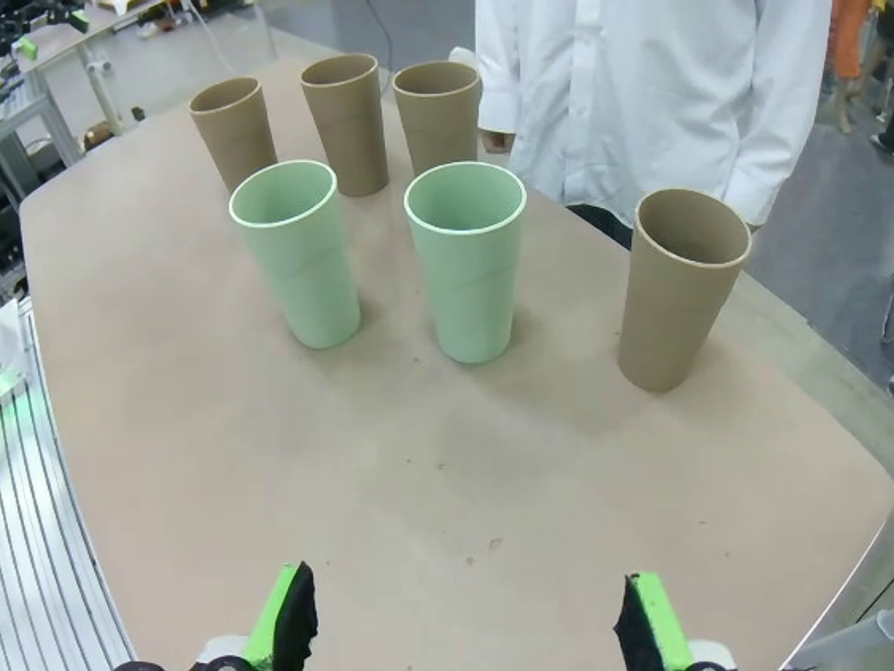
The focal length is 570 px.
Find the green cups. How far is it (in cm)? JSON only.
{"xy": [296, 252], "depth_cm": 42.8}
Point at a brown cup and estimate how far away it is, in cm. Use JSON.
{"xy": [684, 287], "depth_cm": 35.6}
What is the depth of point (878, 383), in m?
1.460
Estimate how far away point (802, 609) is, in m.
0.353
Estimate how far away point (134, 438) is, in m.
0.506
